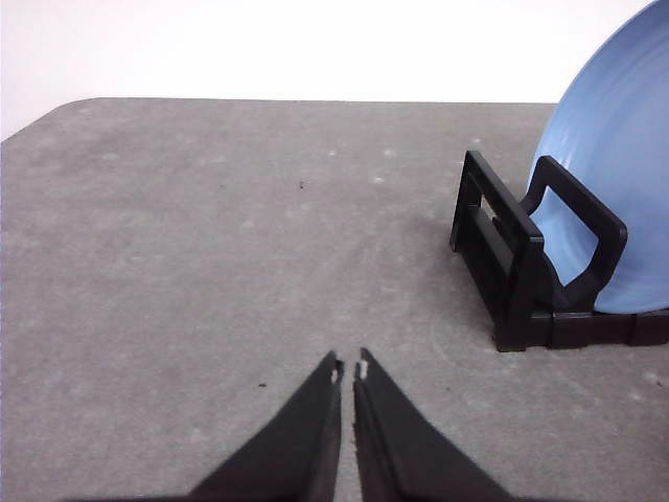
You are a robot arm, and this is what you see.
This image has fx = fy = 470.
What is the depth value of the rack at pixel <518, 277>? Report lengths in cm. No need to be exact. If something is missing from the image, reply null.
25
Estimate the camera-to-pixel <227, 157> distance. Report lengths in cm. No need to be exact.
51
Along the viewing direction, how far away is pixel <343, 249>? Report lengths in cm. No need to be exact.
37
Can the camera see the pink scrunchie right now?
no
